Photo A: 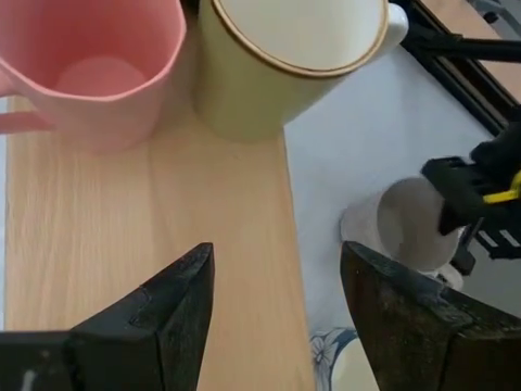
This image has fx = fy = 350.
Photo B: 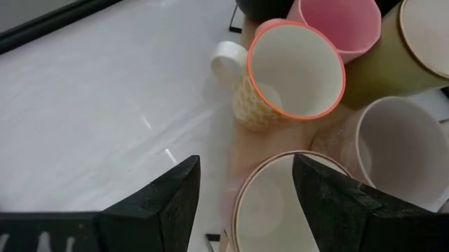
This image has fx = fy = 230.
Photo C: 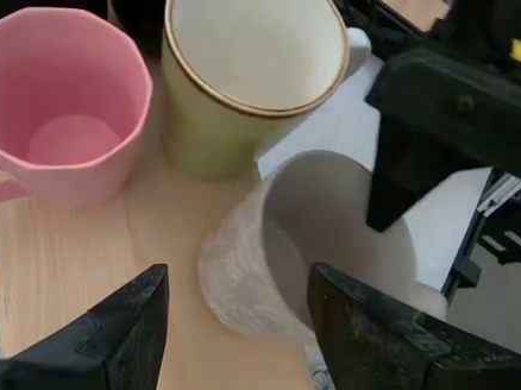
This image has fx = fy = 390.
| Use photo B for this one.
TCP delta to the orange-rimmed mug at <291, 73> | right by 6 centimetres, up by 3 centimetres and forward by 14 centimetres |
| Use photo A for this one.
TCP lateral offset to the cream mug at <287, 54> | right by 1 centimetre |
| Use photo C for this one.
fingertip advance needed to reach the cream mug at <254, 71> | 10 centimetres |
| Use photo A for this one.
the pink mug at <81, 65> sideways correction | left by 12 centimetres |
